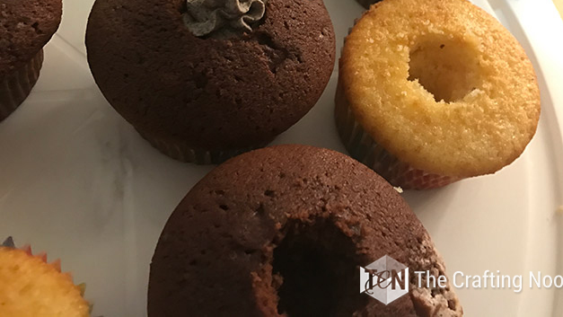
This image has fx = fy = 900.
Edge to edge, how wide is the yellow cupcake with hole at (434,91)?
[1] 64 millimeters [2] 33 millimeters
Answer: 1
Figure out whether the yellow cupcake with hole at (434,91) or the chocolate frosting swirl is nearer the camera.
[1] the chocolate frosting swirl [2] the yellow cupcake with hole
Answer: 1
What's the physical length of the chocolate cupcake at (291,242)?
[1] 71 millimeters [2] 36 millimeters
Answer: 1
